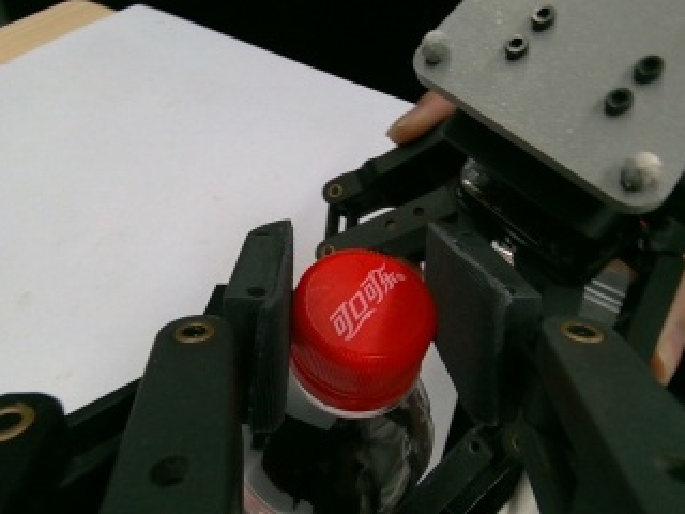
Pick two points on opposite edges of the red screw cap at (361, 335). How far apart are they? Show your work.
Actual size ≈ 3.6 cm
Edges: (359, 414), (365, 249)
Apparent size = √((365 − 359)² + (414 − 249)²) = 165 px
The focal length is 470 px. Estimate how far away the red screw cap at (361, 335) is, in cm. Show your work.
Depth = focal length × actual size / apparent size = 470 × 3.6 / 165 = 10.3 cm
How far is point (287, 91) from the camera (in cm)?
49.4
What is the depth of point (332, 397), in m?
0.100
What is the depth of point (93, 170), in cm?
37.5
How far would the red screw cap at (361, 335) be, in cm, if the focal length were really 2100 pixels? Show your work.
Depth = focal length × actual size / apparent size = 2100 × 3.6 / 165 = 45.8 cm
